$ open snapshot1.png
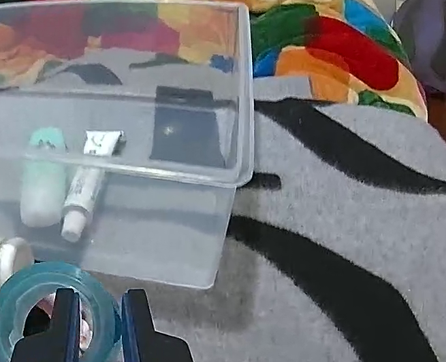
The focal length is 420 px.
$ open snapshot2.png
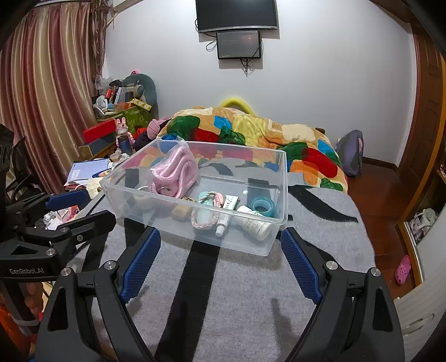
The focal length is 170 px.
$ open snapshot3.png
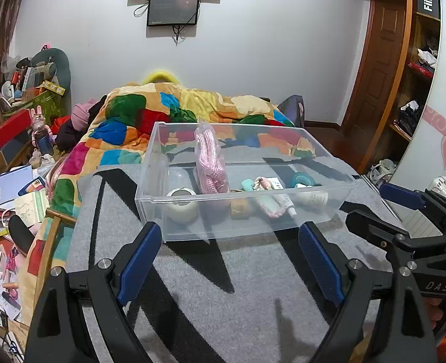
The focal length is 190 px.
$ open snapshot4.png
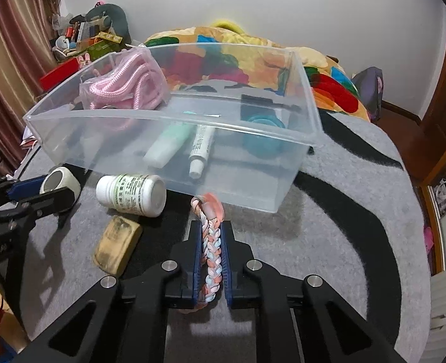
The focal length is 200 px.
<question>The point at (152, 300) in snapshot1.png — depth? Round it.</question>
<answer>Close to 18 cm.</answer>
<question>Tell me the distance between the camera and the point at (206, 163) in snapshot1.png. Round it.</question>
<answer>24 cm or so.</answer>
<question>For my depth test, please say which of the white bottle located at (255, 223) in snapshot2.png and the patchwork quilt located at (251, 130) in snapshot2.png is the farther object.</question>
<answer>The patchwork quilt is the farther one.</answer>
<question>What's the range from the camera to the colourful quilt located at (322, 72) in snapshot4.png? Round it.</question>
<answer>The depth is 53 cm.</answer>
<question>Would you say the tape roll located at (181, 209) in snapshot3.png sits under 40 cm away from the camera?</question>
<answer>yep</answer>
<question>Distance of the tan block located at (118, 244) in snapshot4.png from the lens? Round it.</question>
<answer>Approximately 11 cm.</answer>
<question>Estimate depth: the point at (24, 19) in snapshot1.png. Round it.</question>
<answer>About 25 cm from the camera.</answer>
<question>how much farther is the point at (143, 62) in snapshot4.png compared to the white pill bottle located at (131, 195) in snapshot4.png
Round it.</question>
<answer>It's 7 cm farther away.</answer>
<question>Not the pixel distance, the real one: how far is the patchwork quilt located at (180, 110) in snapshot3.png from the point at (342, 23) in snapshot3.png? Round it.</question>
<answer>Close to 213 cm.</answer>
